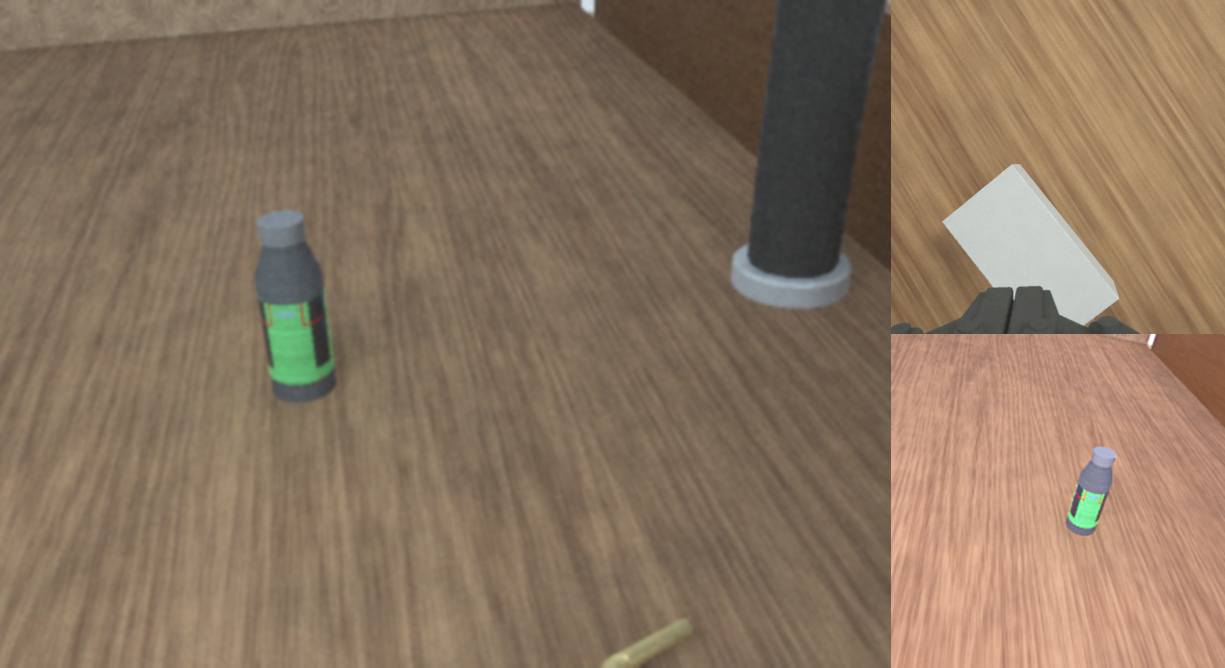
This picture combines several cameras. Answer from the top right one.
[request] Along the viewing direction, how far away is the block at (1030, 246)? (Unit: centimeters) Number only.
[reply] 16.4
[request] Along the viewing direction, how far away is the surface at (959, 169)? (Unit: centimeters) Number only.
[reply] 19.3
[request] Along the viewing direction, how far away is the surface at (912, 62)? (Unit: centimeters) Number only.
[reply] 19.3
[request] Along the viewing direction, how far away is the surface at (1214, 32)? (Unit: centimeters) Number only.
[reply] 18.5
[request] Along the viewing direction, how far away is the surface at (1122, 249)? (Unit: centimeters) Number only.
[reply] 18.9
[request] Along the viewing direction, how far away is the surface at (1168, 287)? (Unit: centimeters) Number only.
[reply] 18.8
